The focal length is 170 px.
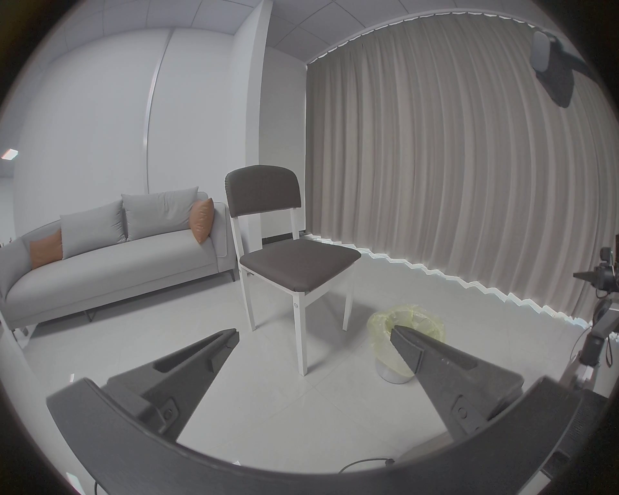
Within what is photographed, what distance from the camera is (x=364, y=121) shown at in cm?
154.1

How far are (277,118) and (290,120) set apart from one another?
0.227 m

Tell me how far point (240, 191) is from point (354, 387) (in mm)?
875

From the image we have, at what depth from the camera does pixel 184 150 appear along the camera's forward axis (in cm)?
124.2

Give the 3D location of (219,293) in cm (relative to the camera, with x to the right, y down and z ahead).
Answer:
(-66.5, 33.1, 111.1)

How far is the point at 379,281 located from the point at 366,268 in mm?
248

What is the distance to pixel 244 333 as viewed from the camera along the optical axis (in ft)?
2.557

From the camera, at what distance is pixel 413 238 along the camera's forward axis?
1.506 m

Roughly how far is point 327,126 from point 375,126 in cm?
69.4

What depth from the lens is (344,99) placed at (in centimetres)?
165.5

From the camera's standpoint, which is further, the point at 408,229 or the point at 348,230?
the point at 348,230

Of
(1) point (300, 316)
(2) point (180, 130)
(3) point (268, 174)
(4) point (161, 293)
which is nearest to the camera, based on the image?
(1) point (300, 316)

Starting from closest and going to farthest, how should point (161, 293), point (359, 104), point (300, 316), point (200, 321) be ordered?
point (300, 316), point (200, 321), point (161, 293), point (359, 104)

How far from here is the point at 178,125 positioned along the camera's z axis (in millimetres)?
1117

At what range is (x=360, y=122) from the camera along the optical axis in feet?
5.296

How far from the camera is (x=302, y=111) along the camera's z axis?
207.1 cm

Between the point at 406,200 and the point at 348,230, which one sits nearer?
the point at 406,200

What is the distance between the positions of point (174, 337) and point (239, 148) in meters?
1.366

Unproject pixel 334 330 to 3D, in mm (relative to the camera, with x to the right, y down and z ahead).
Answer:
(129, 430, 819)

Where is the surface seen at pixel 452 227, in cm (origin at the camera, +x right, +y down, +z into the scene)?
(126.0, -19.3, 119.9)

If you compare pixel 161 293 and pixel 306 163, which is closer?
pixel 161 293

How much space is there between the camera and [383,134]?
56.31 inches

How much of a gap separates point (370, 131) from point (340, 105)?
23.94 inches
